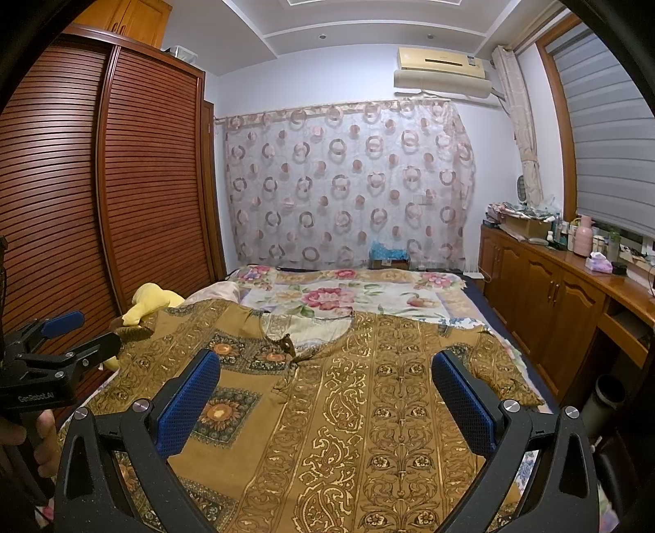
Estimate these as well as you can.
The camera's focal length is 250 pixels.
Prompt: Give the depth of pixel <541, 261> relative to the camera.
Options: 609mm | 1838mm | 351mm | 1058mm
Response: 1058mm

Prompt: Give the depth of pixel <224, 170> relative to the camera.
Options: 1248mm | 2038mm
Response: 2038mm

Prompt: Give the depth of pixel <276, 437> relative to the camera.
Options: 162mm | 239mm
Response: 239mm

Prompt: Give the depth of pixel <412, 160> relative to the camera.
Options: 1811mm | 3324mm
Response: 1811mm

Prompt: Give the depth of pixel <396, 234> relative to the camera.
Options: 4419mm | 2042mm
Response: 2042mm

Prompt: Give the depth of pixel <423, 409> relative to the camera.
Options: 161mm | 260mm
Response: 260mm

